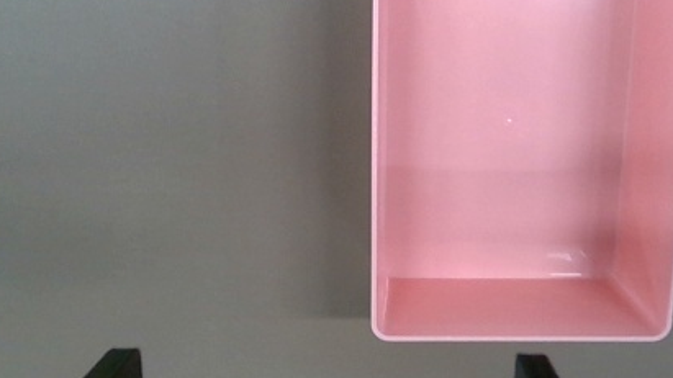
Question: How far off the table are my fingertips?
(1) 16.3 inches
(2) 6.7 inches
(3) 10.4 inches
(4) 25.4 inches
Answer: 1

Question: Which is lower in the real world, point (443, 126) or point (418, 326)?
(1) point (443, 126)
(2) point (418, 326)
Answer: 1

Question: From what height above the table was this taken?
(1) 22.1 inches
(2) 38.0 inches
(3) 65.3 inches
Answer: 1

